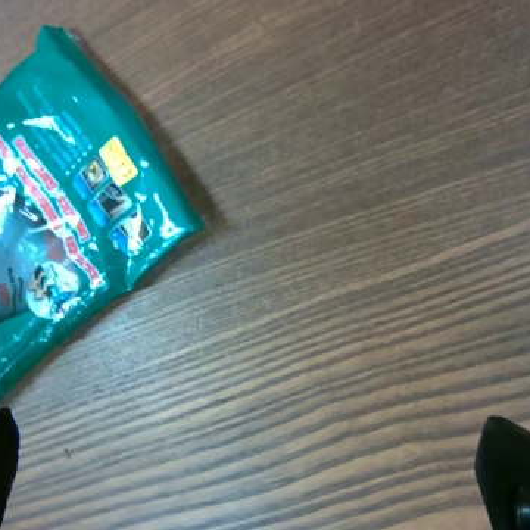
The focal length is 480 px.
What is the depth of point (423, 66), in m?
0.20
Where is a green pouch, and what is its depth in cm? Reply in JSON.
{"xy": [47, 212], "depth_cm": 24.0}
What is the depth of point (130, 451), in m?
0.24
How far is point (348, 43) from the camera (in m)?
0.21
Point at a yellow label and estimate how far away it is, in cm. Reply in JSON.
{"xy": [115, 159], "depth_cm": 22.5}
